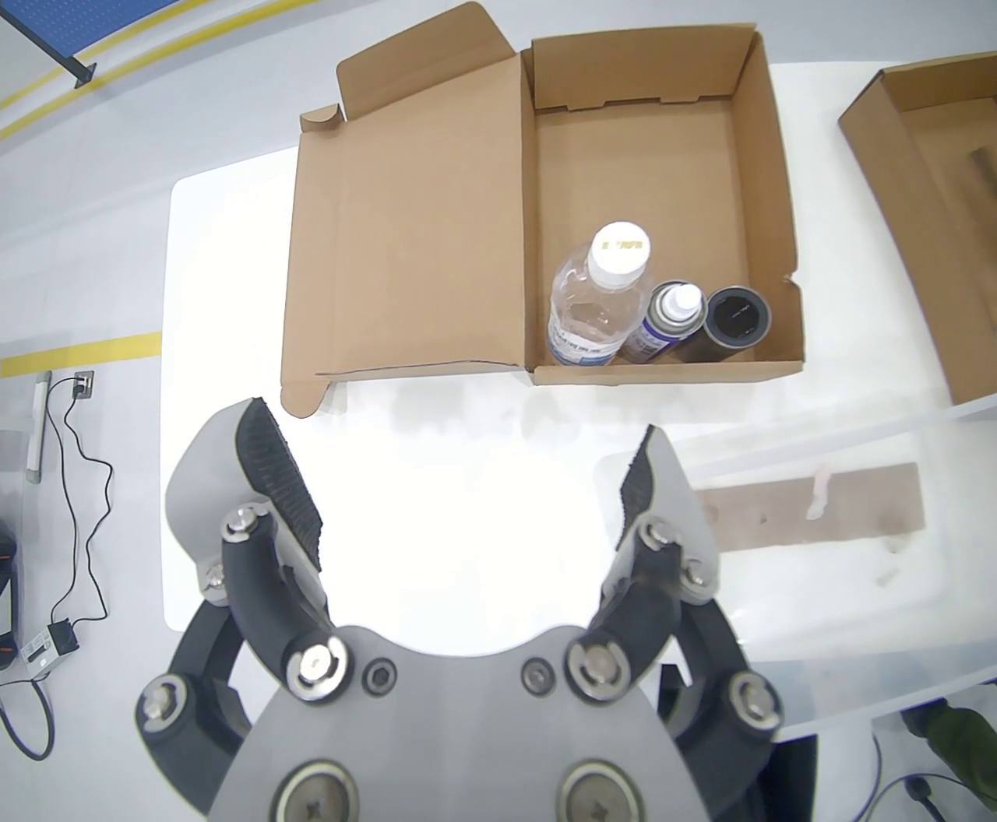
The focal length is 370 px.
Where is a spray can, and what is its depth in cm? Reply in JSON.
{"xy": [676, 312], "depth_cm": 25.7}
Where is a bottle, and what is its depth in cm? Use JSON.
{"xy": [600, 292], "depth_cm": 21.5}
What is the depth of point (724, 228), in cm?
35.1
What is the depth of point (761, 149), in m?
0.31
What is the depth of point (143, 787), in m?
1.24
